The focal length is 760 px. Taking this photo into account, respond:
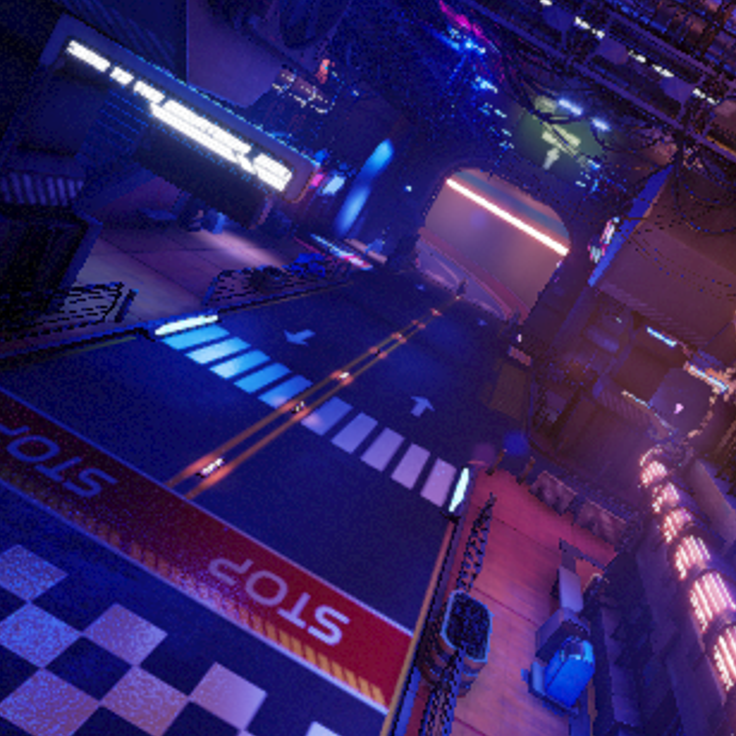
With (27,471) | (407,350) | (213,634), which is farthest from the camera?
(407,350)

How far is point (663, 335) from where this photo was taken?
636 inches

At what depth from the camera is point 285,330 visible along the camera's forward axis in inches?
1231

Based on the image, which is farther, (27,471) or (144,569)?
(27,471)

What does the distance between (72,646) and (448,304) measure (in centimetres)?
4930

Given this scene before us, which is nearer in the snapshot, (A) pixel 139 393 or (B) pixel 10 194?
(B) pixel 10 194

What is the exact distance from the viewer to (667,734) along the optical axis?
43.6 ft

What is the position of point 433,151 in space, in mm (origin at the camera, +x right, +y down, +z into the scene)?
(5200, -16423, 56510)

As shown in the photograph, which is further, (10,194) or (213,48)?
(10,194)

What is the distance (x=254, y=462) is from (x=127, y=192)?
54.1 ft

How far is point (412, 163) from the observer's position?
63.1 metres

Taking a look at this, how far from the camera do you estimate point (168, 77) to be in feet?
46.5

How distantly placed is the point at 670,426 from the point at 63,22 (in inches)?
2230

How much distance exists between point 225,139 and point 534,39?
55.0 feet

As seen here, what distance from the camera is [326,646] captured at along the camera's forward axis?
578 inches

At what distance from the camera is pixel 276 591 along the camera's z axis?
15.5 metres

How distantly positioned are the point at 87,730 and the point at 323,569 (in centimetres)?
658

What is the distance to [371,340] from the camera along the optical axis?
121ft

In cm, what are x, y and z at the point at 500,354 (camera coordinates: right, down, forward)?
(928, -103, 5132)

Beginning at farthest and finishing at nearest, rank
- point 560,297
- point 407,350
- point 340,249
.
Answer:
1. point 560,297
2. point 340,249
3. point 407,350

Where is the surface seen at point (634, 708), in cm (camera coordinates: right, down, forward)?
(555, 696, 1554)

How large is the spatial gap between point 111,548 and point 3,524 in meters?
1.70

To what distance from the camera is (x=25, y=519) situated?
14.1 metres
